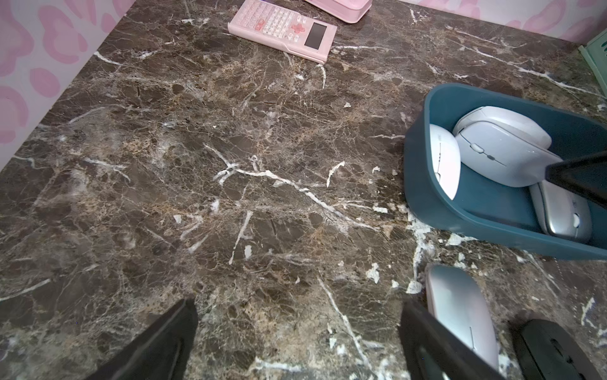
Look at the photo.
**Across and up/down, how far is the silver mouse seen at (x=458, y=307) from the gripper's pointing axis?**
right 0.154 meters, down 0.097 meters

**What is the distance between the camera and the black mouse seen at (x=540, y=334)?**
0.205 meters

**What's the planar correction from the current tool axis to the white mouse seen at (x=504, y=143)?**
right 0.245 meters, up 0.021 meters

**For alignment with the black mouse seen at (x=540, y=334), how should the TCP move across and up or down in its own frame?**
right 0.236 meters, down 0.121 meters

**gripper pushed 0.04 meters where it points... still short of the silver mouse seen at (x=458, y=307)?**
yes

